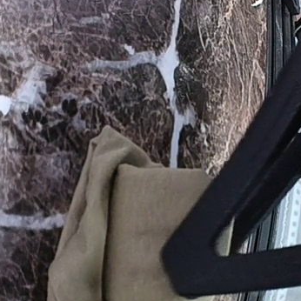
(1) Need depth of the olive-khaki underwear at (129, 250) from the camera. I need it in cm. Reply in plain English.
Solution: The olive-khaki underwear at (129, 250) sits about 8.5 cm away.
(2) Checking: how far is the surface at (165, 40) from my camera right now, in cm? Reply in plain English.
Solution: Roughly 12.6 cm from the viewpoint.
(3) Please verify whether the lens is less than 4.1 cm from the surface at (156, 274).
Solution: no
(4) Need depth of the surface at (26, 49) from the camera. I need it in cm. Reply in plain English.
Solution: 7.9 cm, roughly.
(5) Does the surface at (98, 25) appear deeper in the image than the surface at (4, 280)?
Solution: yes
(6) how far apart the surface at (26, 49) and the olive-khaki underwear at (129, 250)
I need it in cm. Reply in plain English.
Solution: approx 6.7 cm
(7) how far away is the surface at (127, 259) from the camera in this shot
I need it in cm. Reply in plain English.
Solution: Its depth is about 8.4 cm.
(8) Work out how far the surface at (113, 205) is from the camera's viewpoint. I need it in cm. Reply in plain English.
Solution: Maybe 9.1 cm.
